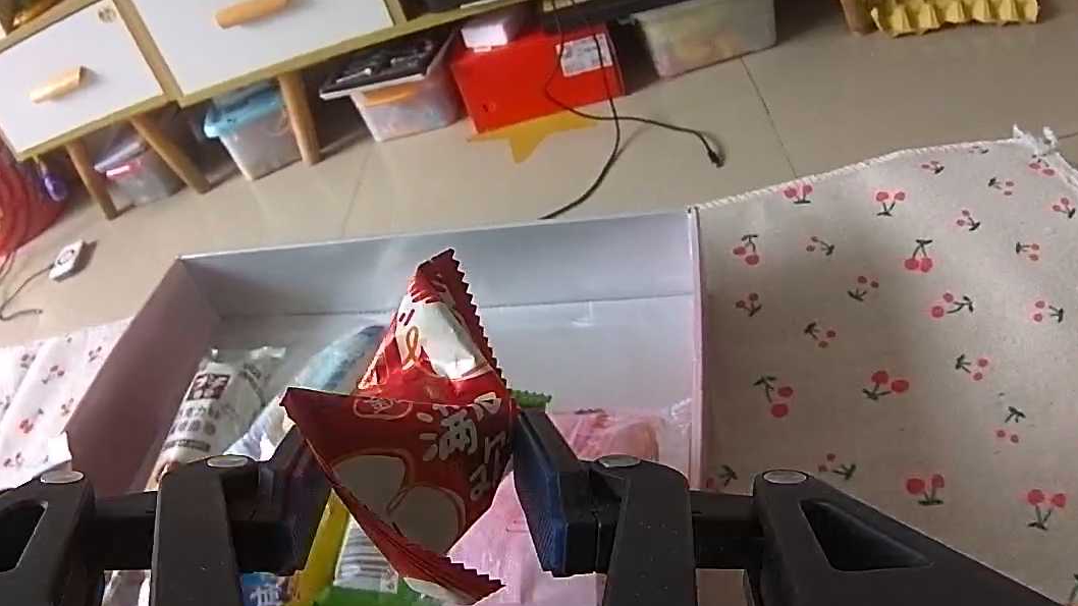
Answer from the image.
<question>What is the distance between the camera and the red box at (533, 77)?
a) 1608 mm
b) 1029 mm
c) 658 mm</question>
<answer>b)</answer>
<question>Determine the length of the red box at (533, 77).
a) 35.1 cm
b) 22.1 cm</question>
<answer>b)</answer>
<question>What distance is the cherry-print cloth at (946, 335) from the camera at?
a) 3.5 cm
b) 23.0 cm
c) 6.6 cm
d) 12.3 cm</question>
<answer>b)</answer>
